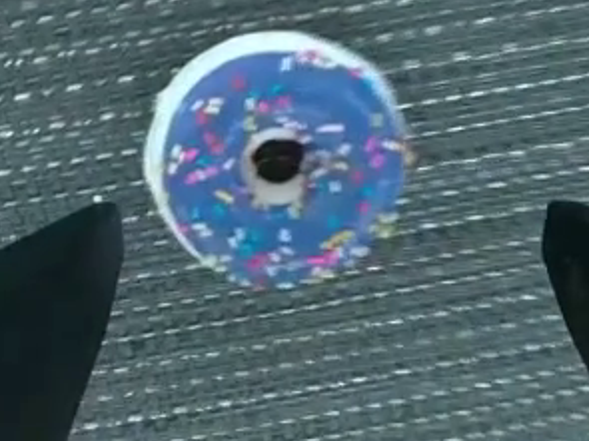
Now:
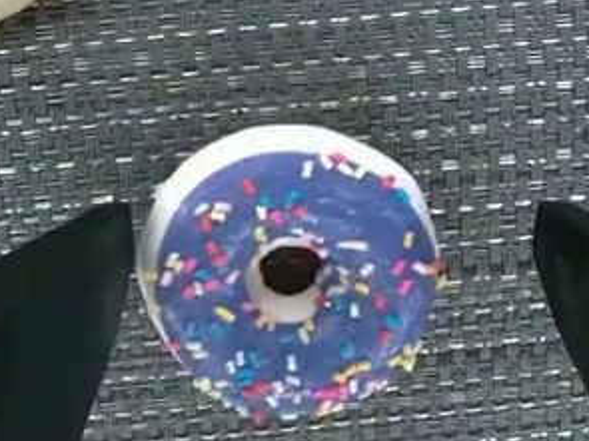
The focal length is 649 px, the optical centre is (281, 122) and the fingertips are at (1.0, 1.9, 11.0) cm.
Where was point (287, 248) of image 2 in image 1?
[275, 142]
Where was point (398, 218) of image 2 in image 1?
[366, 102]
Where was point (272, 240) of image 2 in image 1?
[261, 130]
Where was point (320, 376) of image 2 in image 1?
[310, 246]
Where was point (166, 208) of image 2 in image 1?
[167, 110]
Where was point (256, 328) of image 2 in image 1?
[252, 208]
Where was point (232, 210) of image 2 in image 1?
[225, 104]
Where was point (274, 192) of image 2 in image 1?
[260, 86]
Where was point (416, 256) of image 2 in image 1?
[384, 134]
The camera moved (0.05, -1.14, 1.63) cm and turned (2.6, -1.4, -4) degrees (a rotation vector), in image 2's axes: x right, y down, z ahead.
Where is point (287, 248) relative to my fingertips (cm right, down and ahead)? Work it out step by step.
In image 1: (275, 142)
Lens distortion: small
Without the rotation = (275, 142) rotated by (-2.6, 1.4, 4) degrees = (288, 172)
Shift in y = 172 - 248 = -76 px
Pixels from centre = 172 - 122 = 50 px
Depth = (focal length * move down - pixels from centre * move ahead) / shift = (649 * (-1.14) - 50 * 1.63) / (-76) = (-739.86 - 81.5) / (-76) = -821.36 / (-76) = 10.8 cm
Right of the camera = (x - centre x) * depth / focal length = (287 - 281) * 10.8 / 649 = 0.1 cm
Down from the camera = (y - centre y) * depth / focal length = (248 - 122) * 10.8 / 649 = 2.1 cm
From the fingertips = (right, down, depth) - fingertips = (0.1, 2.1, 10.8) - (1.0, 1.9, 11.0) = (-0.9, 0.2, -0.2) cm
Between the fingers? yes
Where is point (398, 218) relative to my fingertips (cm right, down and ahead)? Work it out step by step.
In image 1: (366, 102)
Lens distortion: small
Without the rotation = (366, 102) rotated by (-2.6, 1.4, 4) degrees = (382, 138)
Shift in y = 138 - 218 = -80 px
Pixels from centre = 138 - 122 = 16 px
Depth = (focal length * move down - pixels from centre * move ahead) / shift = (649 * (-1.14) - 16 * 1.63) / (-80) = (-739.86 - 26.08) / (-80) = -765.94 / (-80) = 9.6 cm
Right of the camera = (x - centre x) * depth / focal length = (398 - 281) * 9.6 / 649 = 1.7 cm
Down from the camera = (y - centre y) * depth / focal length = (218 - 122) * 9.6 / 649 = 1.4 cm
From the fingertips = (right, down, depth) - fingertips = (1.7, 1.4, 9.6) - (1.0, 1.9, 11.0) = (0.7, -0.5, -1.4) cm
Between the fingers? yes
